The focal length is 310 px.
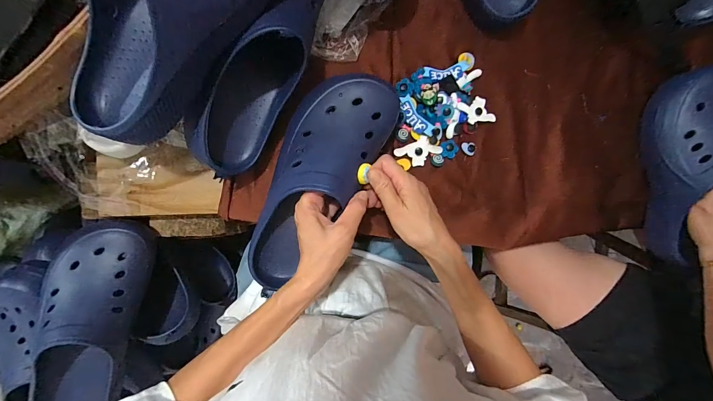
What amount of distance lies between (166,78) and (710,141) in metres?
0.641

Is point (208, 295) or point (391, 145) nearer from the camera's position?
point (391, 145)

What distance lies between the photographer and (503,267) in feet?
2.051

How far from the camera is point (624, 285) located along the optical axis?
1.744 ft

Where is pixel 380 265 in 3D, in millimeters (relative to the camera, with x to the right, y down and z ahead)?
(39, 104, 499)

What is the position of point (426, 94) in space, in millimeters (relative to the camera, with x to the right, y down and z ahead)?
(92, -140, 411)

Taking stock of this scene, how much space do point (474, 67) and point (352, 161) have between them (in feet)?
0.785

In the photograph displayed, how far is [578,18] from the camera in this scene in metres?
0.434

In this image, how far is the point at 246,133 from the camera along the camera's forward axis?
0.383 meters

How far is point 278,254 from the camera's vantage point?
1.376ft

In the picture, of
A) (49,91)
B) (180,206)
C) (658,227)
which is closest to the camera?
(49,91)

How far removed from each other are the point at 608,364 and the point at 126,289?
30.53 inches

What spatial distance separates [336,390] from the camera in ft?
0.754

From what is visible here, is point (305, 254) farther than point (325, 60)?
No

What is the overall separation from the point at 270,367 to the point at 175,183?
10.87 inches

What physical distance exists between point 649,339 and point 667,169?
27.3cm

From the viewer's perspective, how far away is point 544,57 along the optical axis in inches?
17.87

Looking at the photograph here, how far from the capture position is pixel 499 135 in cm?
44.7

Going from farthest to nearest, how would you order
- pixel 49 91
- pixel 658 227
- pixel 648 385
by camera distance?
1. pixel 648 385
2. pixel 658 227
3. pixel 49 91

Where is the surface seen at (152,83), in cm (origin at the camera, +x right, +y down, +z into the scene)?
(-17.3, -10.0, 26.6)

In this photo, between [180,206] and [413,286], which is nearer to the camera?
[180,206]

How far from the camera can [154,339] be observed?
42.7 centimetres

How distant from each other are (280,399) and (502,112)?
43.6cm
